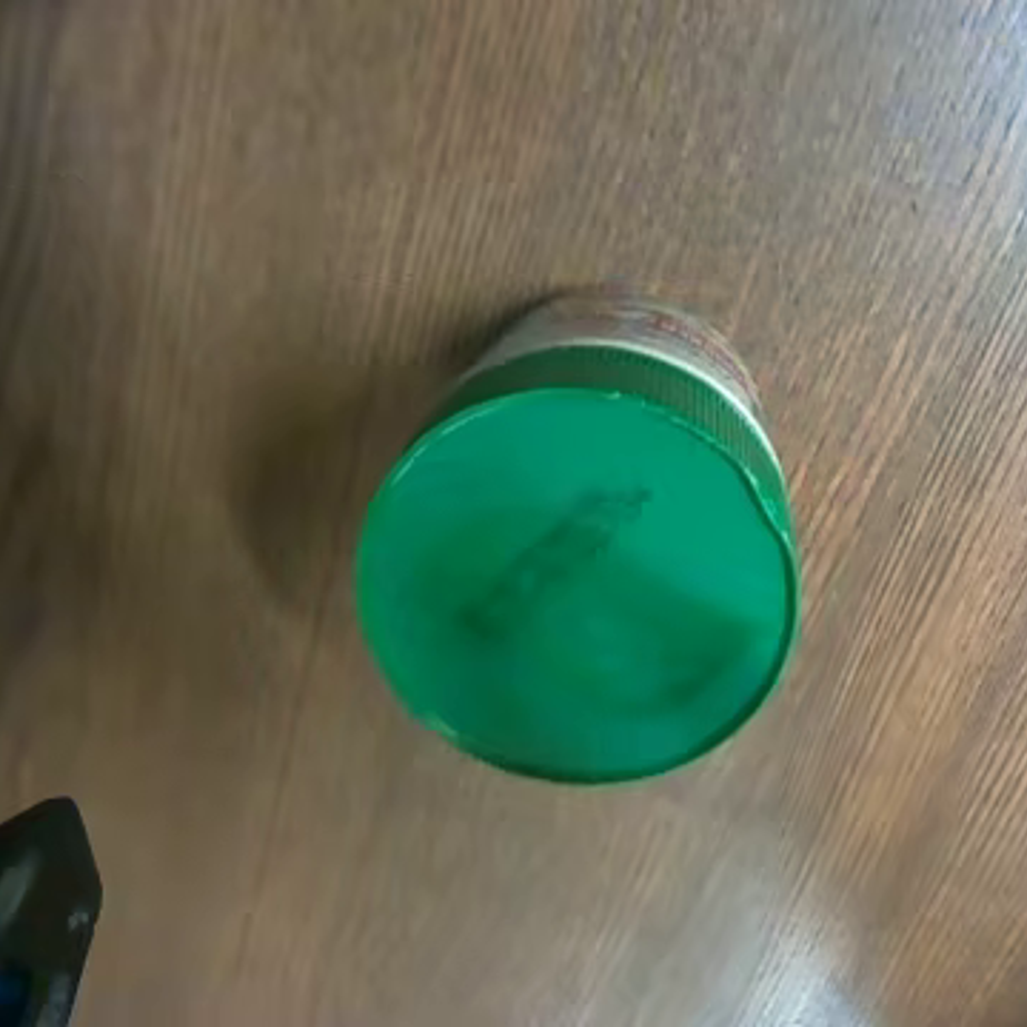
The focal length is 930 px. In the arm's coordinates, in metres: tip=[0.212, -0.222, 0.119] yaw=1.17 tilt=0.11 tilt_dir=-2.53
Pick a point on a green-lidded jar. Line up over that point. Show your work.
Green-lidded jar: at (580, 554)
Where the gripper would land: (617, 633)
Error right in the image ≈ -0.005 m
Error up in the image ≈ 0.013 m
Image right, in the arm's axes = (cos(yaw), sin(yaw)) = (cos(1.17), sin(1.17)) = (0.390, 0.921)
Image up, in the arm's axes = (-sin(yaw), cos(yaw)) = (-0.921, 0.390)
Move = error right * image right + error up * image up = -0.005 * (0.390, 0.921) + 0.013 * (-0.921, 0.390) = (-0.014, 0.000) m
Target = tip + move = (0.212, -0.222) + (-0.014, 0.000) = (0.198, -0.222) m
Length of the move = sqrt((-0.014)^2 + 0.000^2) = 0.014 m
Lined up to begin with (within 0.02 m)? 0.014 < 0.02, so yes
